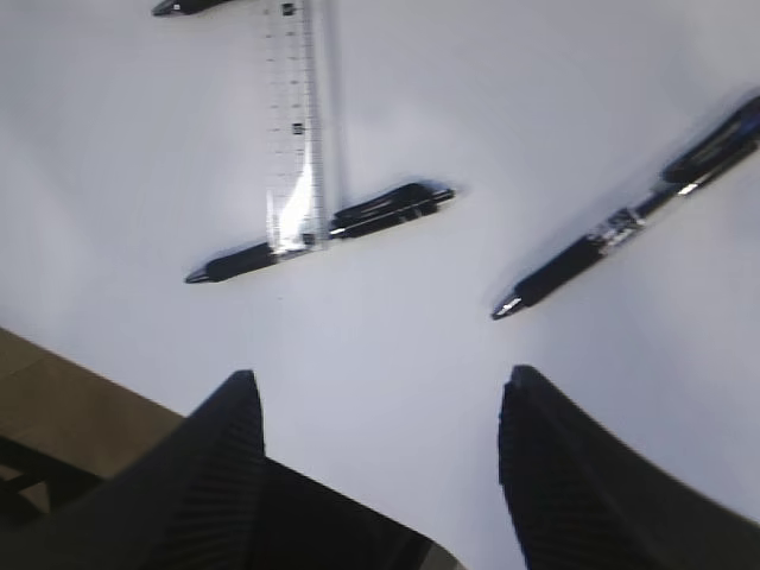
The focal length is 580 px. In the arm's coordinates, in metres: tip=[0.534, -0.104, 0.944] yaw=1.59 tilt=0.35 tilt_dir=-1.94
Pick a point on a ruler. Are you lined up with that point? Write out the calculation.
Ruler: at (297, 220)
Going straight down, the gripper lands at: (477, 225)
Gap right in the image ≈ -0.084 m
Gap up in the image ≈ -0.002 m
Image right, in the arm's axes = (cos(yaw), sin(yaw)) = (cos(1.59), sin(1.59)) = (-0.019, 1.000)
Image up, in the arm's axes = (-sin(yaw), cos(yaw)) = (-1.000, -0.019)
Move = gap right * image right + gap up * image up = -0.084 * (-0.019, 1.000) + (-0.002) * (-1.000, -0.019) = (0.004, -0.084) m
Target = tip + move = (0.534, -0.104) + (0.004, -0.084) = (0.538, -0.188) m
Length of the move = sqrt(0.004^2 + (-0.084)^2) = 0.084 m
Lined up (within 0.02 m)? 0.084 >= 0.02, so no
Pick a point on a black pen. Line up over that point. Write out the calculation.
Black pen: at (732, 141)
Going straight down, the gripper lands at: (477, 225)
Gap right in the image ≈ 0.092 m
Gap up in the image ≈ 0.039 m
Image right, in the arm's axes = (cos(yaw), sin(yaw)) = (cos(1.59), sin(1.59)) = (-0.019, 1.000)
Image up, in the arm's axes = (-sin(yaw), cos(yaw)) = (-1.000, -0.019)
Move = gap right * image right + gap up * image up = 0.092 * (-0.019, 1.000) + 0.039 * (-1.000, -0.019) = (-0.041, 0.091) m
Target = tip + move = (0.534, -0.104) + (-0.041, 0.091) = (0.493, -0.013) m
Length of the move = sqrt((-0.041)^2 + 0.091^2) = 0.100 m
Lined up already (within 0.02 m)? 0.100 >= 0.02, so no
